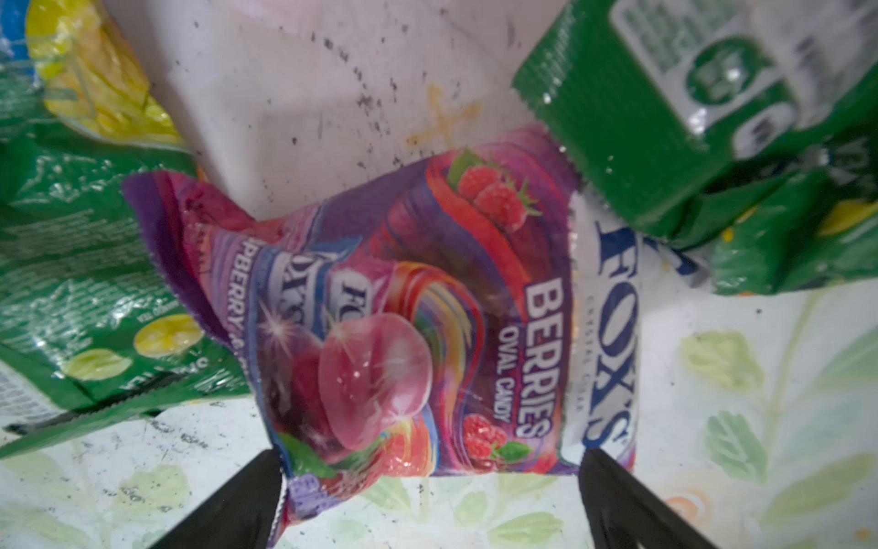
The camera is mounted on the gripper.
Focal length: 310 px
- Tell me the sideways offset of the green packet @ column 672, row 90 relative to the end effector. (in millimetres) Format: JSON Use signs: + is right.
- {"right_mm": 49}
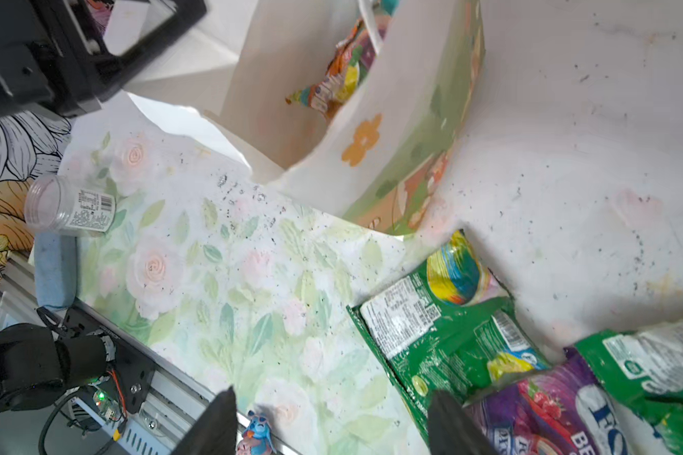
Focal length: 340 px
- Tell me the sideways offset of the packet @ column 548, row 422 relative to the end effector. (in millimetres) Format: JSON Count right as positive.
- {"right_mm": 176}
